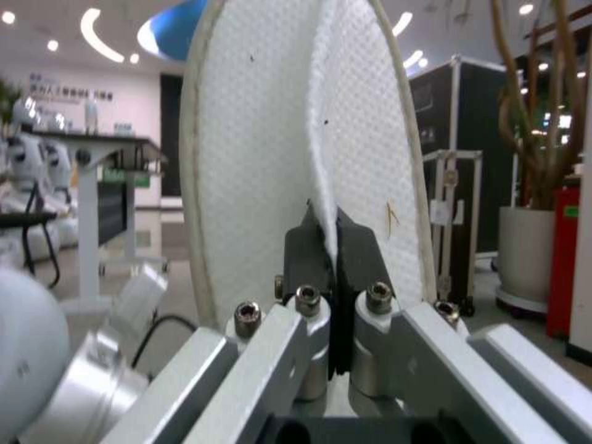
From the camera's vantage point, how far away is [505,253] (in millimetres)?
1757

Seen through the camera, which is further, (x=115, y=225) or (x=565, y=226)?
(x=115, y=225)

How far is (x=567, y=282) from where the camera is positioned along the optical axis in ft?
4.684

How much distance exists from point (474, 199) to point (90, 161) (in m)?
2.018

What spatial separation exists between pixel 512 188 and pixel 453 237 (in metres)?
1.233

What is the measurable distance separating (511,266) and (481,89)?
1.143 meters

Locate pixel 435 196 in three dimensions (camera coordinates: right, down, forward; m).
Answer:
(0.799, -0.110, 1.713)

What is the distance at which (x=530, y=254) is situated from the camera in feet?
5.360

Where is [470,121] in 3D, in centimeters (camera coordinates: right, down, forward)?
(134.2, -58.2, 228.6)

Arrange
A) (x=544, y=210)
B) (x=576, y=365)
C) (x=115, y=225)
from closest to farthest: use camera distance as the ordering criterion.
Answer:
1. (x=576, y=365)
2. (x=544, y=210)
3. (x=115, y=225)

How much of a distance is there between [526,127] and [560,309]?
0.760m

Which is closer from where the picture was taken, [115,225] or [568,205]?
[568,205]

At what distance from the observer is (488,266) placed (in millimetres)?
2702

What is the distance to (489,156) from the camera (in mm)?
2382

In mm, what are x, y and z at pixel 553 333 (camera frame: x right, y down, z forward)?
(1285, 422, 1479)

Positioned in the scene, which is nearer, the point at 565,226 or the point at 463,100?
the point at 565,226

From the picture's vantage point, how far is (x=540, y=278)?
5.285 feet

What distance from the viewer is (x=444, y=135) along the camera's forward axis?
7.475 feet

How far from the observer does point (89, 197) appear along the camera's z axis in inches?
56.71

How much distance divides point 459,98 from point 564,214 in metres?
1.032

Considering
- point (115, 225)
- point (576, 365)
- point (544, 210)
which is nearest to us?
point (576, 365)

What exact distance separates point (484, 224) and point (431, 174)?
1033 millimetres

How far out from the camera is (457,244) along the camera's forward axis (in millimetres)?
1702
